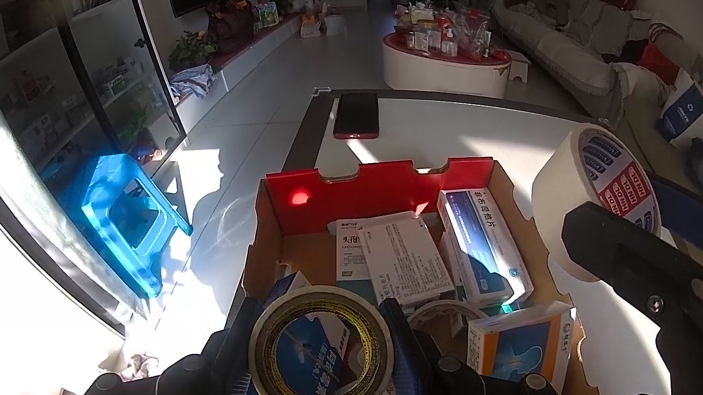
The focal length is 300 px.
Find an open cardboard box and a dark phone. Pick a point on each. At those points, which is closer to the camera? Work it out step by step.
Open cardboard box: pixel (269, 240), depth ≈ 28.9 cm
Dark phone: pixel (355, 114), depth ≈ 44.1 cm
Comparison: 28.9 < 44.1
Answer: open cardboard box
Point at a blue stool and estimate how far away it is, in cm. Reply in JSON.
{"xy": [130, 220], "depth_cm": 101.6}
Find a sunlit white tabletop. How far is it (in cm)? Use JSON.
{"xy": [422, 131], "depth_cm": 40.5}
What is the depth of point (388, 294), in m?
0.245
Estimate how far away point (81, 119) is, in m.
0.921
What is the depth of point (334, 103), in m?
0.489
